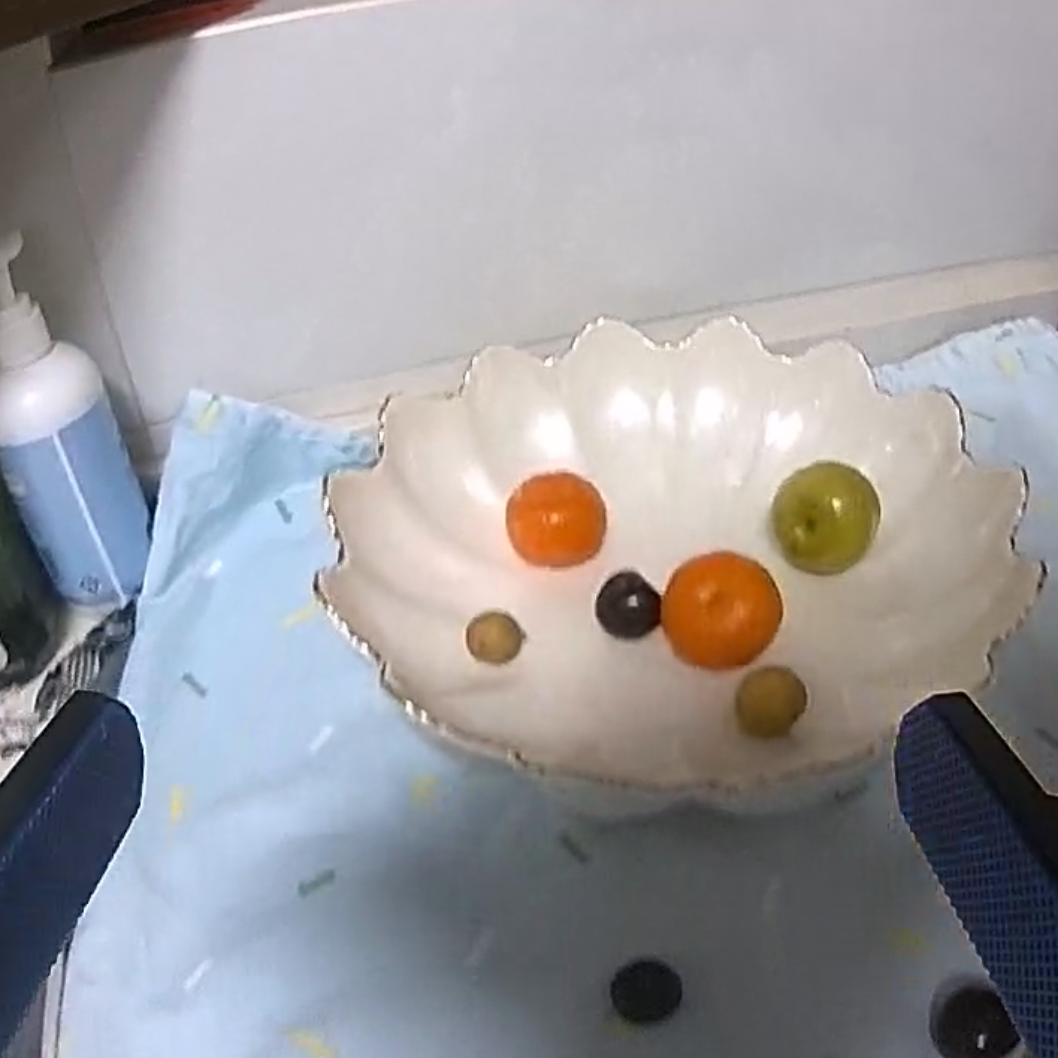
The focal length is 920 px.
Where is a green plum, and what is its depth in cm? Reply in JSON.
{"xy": [825, 517], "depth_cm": 37.0}
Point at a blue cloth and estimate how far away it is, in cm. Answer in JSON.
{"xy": [381, 1037], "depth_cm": 23.7}
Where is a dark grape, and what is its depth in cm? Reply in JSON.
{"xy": [628, 607], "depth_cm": 36.0}
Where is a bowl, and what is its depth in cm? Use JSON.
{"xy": [928, 519], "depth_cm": 37.4}
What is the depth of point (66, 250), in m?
0.382
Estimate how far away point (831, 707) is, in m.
0.322
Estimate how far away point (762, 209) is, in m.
0.473
